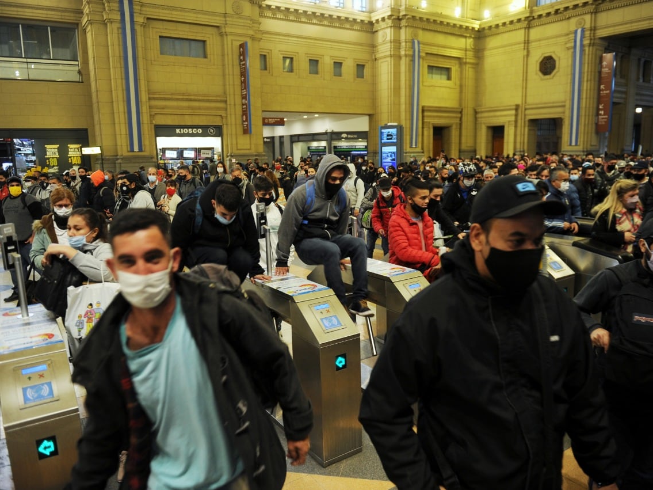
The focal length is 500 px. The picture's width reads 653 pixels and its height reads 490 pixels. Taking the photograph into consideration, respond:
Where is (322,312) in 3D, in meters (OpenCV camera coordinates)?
(-0.03, 0.51, 3.77)

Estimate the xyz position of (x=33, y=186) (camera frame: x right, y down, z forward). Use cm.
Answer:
(-696, -138, 1201)

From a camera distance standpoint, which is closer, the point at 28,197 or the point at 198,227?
the point at 198,227

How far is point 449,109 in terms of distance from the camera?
28.1 m

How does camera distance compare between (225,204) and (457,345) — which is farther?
(225,204)

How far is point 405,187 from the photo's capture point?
5.11 m

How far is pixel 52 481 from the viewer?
295 centimetres

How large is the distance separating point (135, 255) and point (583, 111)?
26.2m

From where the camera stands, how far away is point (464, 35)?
91.1 ft

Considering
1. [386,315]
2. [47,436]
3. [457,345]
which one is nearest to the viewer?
[457,345]

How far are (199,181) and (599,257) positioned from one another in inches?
400

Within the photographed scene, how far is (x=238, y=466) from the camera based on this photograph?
1868mm

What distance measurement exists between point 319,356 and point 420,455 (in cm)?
196

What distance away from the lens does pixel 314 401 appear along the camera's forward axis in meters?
3.68

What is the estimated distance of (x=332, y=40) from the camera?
2517 cm

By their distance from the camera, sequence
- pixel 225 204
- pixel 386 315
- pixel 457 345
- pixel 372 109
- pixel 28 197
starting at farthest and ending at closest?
1. pixel 372 109
2. pixel 28 197
3. pixel 386 315
4. pixel 225 204
5. pixel 457 345

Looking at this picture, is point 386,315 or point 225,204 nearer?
point 225,204

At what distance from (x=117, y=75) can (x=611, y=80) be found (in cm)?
2134

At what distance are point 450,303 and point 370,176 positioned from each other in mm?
14229

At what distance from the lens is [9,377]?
9.66 ft

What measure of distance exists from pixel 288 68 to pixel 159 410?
24.5m

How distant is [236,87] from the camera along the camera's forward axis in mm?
22196

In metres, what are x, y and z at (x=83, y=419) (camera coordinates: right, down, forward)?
(-2.06, 1.48, 4.28)
